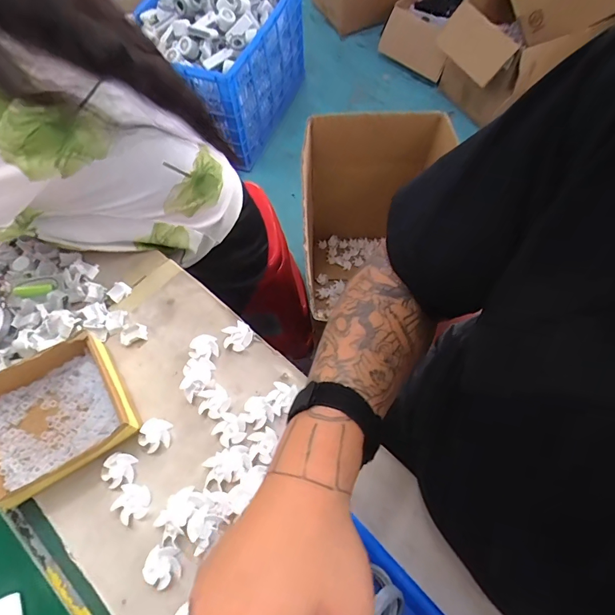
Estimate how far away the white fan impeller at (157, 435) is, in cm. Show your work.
Edge pixels: (154, 417), (154, 453)
Actual size ≈ 4.3 cm
Size in pixels = 453 - 417 = 36 px
Focal length ≈ 400 px
Distance = focal length × actual size / size in pixels = 400 × 4.3 / 36 = 47.8 cm
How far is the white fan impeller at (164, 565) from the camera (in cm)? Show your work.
Edge pixels: (160, 544), (160, 591)
Actual size ≈ 4.9 cm
Size in pixels = 591 - 544 = 47 px
Distance = focal length × actual size / size in pixels = 400 × 4.9 / 47 = 41.7 cm
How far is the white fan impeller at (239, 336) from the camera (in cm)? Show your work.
Edge pixels: (221, 332), (254, 332)
Actual size ≈ 4.3 cm
Size in pixels = 254 - 221 = 33 px
Distance = focal length × actual size / size in pixels = 400 × 4.3 / 33 = 52.1 cm
